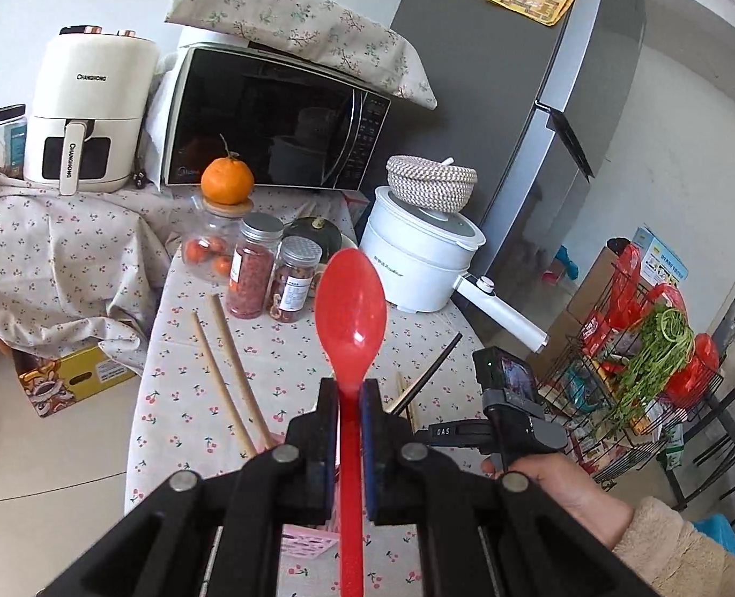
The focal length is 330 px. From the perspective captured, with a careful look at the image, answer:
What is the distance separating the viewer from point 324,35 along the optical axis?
0.435 m

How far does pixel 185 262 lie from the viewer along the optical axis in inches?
19.77

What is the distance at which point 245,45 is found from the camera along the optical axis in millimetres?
383

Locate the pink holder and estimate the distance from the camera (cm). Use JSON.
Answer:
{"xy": [303, 542], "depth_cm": 19.4}

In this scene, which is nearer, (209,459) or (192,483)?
(192,483)

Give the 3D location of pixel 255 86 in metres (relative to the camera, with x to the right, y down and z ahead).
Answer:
(-0.182, -0.361, 0.451)

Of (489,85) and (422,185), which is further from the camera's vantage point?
(489,85)

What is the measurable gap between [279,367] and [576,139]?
90.5 centimetres

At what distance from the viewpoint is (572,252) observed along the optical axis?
250.1cm

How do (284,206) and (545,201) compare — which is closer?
(284,206)

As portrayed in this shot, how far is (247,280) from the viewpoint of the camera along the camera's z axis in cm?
42.7

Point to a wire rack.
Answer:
(640, 375)

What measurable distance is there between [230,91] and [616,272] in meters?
0.782

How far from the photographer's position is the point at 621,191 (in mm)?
2126

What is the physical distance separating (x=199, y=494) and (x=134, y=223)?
1.820 feet

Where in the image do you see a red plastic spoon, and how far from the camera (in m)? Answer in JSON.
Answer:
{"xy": [350, 313], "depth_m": 0.137}

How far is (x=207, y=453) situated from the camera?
282 millimetres

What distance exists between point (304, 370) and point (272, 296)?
125 millimetres

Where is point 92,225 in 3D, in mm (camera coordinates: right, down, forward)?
(-449, -125, 393)

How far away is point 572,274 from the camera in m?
2.401
